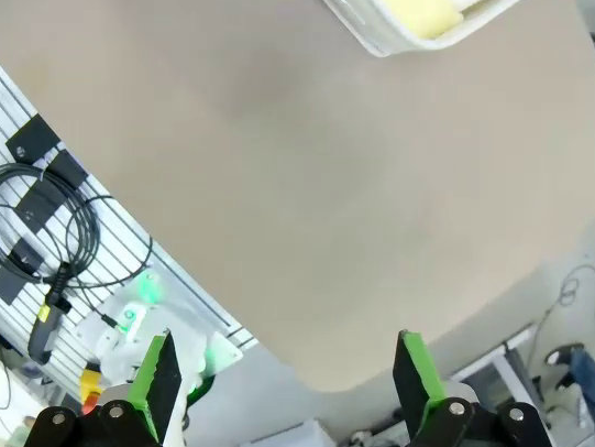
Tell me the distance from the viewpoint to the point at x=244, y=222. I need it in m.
Around 0.441 metres.

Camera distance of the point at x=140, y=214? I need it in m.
Roughly 0.423 metres from the viewpoint.

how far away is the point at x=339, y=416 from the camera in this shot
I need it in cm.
Approximately 196.7 centimetres.

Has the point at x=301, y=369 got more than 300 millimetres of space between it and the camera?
Yes

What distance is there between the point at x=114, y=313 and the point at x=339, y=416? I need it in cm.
Just about 169.4 centimetres.

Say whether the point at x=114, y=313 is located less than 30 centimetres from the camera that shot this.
No

